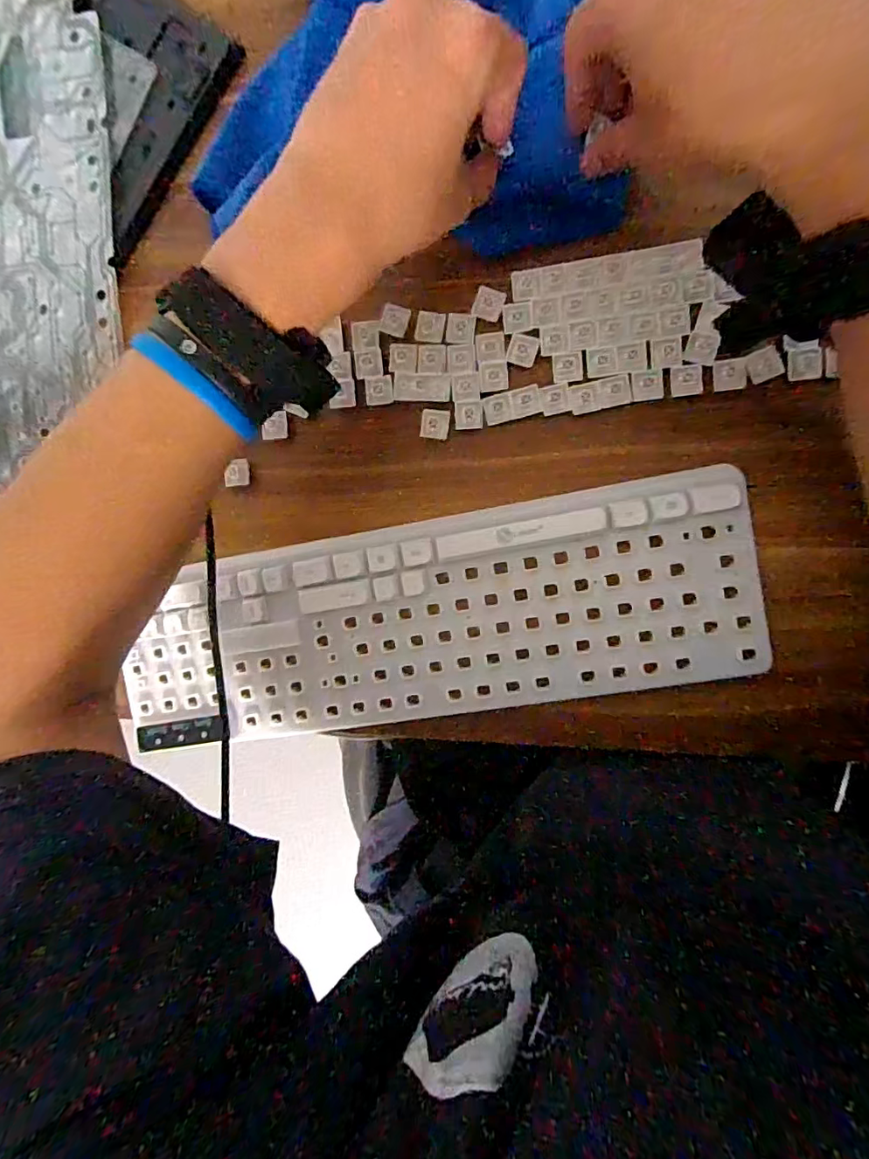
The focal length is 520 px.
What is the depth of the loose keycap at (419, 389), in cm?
33.2
